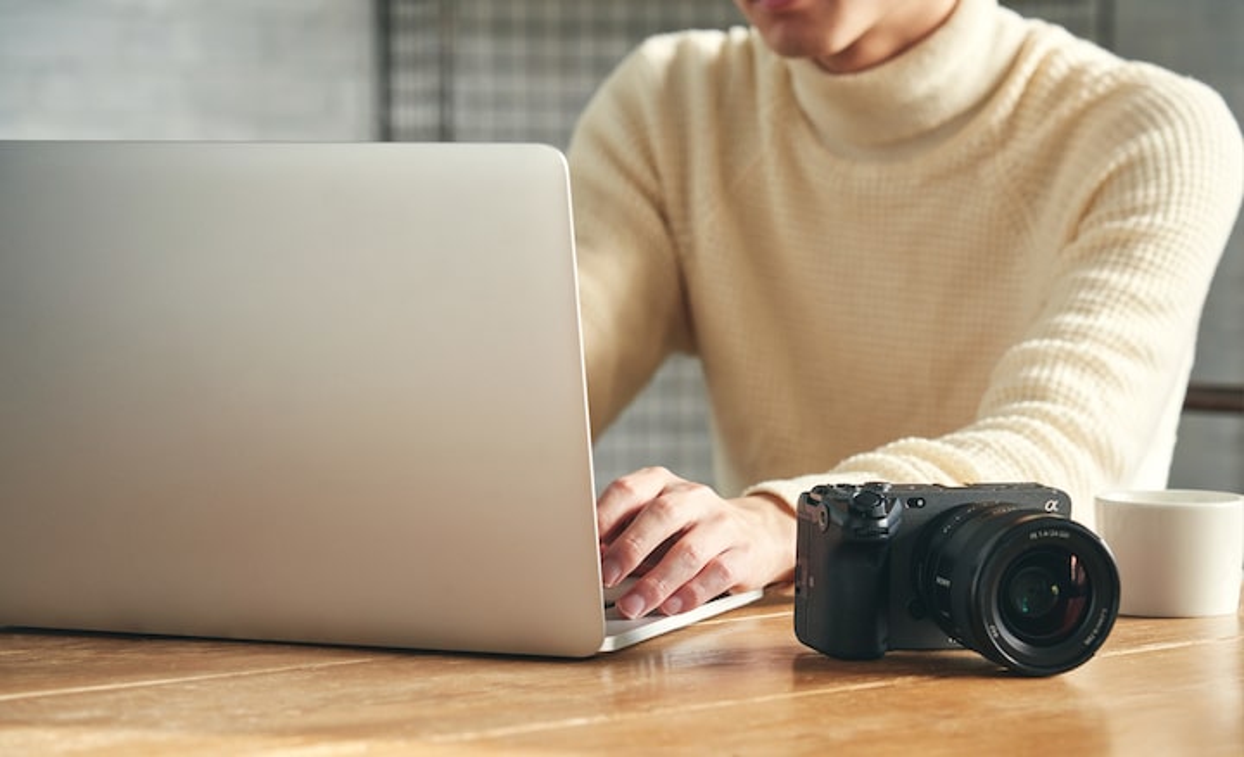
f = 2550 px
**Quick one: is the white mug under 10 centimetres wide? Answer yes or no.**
Yes.

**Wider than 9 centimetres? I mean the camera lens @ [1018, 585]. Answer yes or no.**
No.

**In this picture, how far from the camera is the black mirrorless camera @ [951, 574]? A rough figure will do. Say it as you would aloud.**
One hundred sixteen centimetres.

